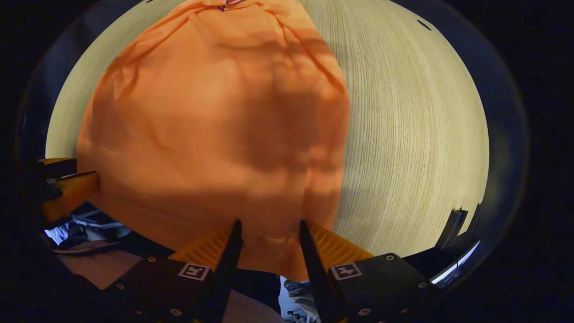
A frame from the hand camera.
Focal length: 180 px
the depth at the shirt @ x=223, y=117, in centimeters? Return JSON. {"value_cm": 12.7}
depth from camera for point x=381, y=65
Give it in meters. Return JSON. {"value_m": 0.151}
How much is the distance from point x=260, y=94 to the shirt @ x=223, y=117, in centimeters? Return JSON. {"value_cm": 3.7}
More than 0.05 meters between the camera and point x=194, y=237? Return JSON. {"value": true}
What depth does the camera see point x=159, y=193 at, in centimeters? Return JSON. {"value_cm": 11.5}
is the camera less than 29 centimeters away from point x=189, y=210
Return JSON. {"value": true}
